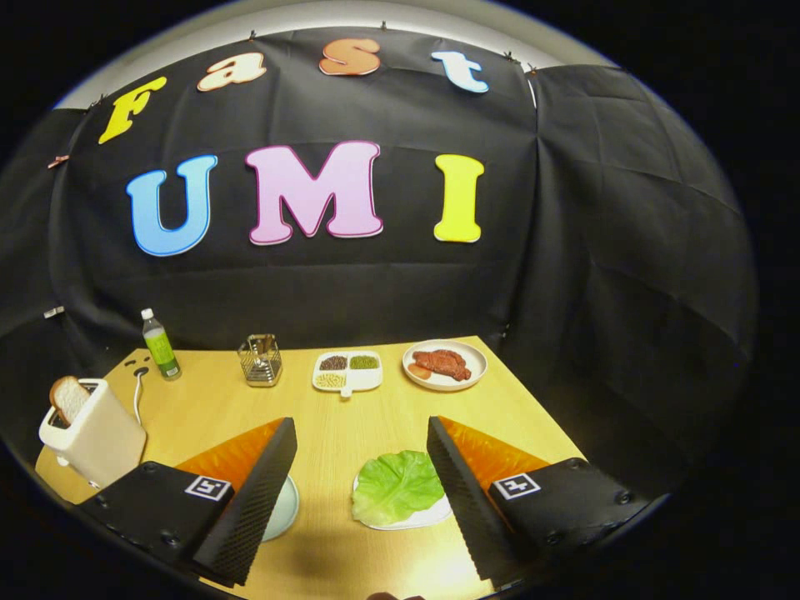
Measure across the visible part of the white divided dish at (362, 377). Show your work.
Actual size ~ 16.6 cm
Edge pixels: (312, 374), (382, 374)
Size in pixels = 382 - 312 = 70 px
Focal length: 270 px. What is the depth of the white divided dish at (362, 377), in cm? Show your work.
Depth = focal length * actual size / size in pixels = 270 * 16.6 / 70 = 64.0 cm
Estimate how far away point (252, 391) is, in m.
0.578
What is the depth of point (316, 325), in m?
0.809
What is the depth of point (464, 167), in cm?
68.3
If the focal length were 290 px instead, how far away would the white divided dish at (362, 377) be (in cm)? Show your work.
Depth = focal length * actual size / size in pixels = 290 * 16.6 / 70 = 68.8 cm
